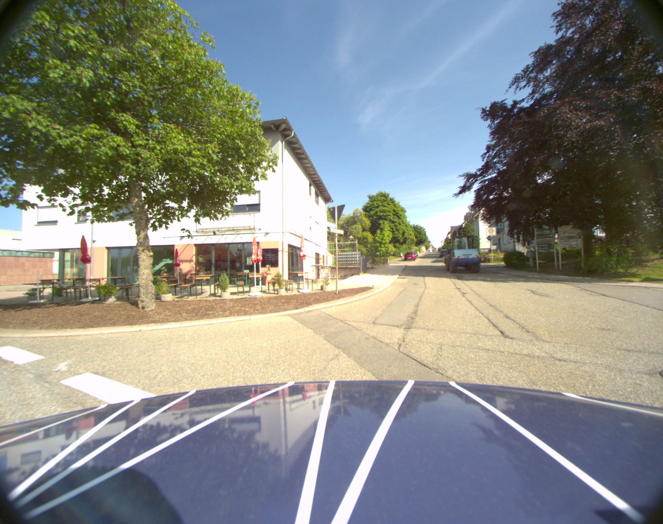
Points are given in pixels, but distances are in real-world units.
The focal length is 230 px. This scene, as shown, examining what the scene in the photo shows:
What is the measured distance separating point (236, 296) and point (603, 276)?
17583 mm

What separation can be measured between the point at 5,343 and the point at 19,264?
1164 inches

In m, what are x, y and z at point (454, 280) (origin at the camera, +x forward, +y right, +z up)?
(12.30, 6.44, -0.83)

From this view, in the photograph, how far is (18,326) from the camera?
597 cm

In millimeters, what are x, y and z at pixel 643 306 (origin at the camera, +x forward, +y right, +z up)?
(6228, 8312, -1120)

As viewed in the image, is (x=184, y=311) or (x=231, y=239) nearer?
(x=184, y=311)

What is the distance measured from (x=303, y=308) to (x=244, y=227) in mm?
7621

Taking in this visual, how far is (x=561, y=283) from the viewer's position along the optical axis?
10.5 metres

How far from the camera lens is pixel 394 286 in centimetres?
1100

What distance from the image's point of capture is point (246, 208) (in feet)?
43.5

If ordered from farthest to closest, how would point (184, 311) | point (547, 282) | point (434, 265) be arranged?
point (434, 265)
point (547, 282)
point (184, 311)

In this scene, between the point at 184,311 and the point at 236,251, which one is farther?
the point at 236,251

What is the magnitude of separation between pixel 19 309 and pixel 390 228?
34.0 m

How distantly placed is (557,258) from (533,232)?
101 inches

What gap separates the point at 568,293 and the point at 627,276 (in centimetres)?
668

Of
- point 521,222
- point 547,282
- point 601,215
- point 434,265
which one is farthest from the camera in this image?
point 434,265

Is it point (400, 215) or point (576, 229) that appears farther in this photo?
point (400, 215)

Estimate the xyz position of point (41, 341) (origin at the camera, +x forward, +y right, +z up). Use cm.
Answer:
(511, -640, -168)

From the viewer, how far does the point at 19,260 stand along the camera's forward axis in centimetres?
2280

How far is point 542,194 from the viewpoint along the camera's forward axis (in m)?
12.5

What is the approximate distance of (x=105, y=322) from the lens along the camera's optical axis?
6039 mm

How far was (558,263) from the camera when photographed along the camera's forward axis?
50.5 ft

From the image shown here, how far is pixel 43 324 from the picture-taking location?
6073mm
